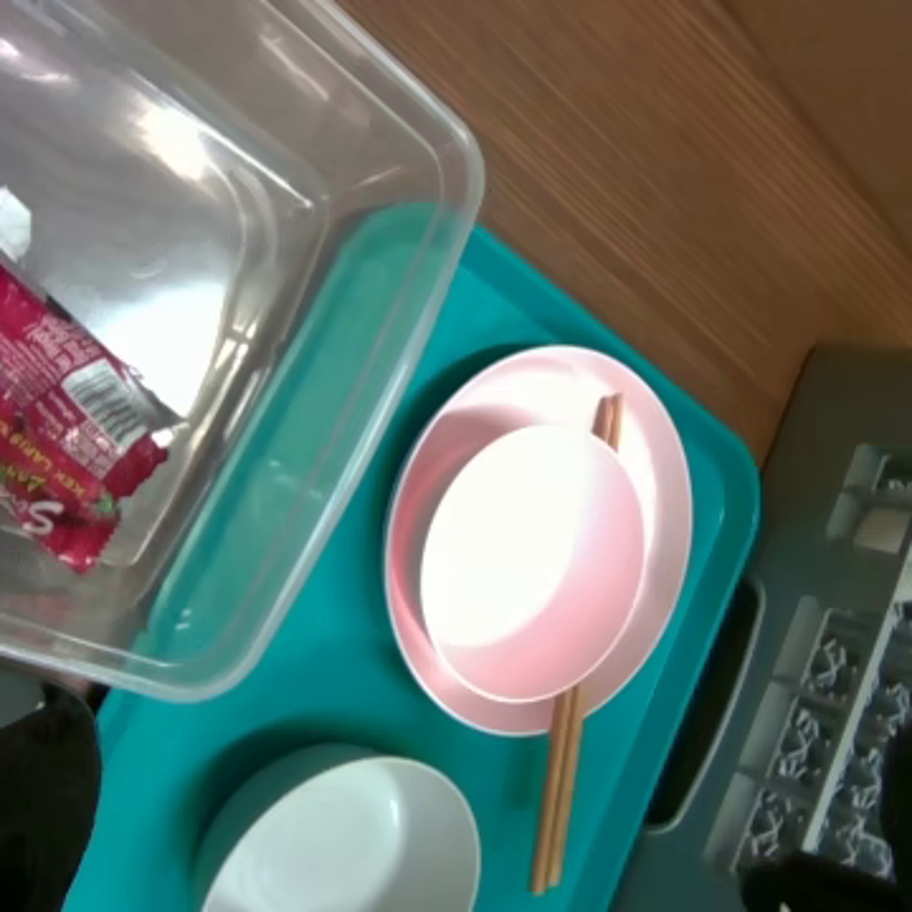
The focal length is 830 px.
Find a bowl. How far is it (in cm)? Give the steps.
Position in the image: (533, 543)
Endpoints: (532, 426), (532, 700)
Apparent span = 700 - 426 = 274 px
True span ≈ 12.7 cm
Depth = focal length × true span / apparent span = 830 × 12.7 / 274 = 38.5 cm
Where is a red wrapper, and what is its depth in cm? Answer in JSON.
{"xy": [44, 404], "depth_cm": 26.3}
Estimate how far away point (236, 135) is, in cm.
30.3
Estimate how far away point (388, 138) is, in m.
0.261
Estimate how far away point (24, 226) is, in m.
0.255
